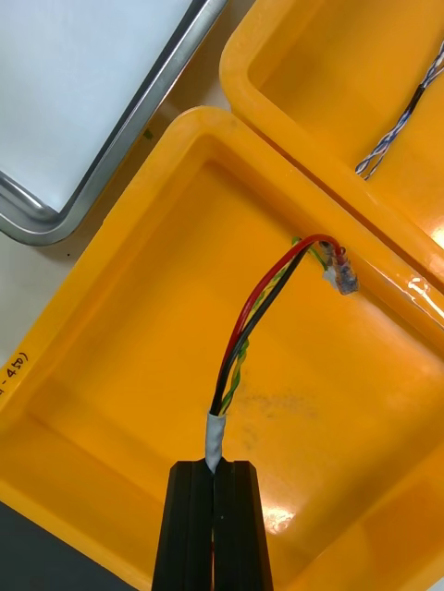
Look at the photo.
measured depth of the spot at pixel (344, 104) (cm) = 25.3
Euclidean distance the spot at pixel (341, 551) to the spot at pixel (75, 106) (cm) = 42.7
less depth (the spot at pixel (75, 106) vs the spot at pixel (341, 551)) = spot at pixel (75, 106)
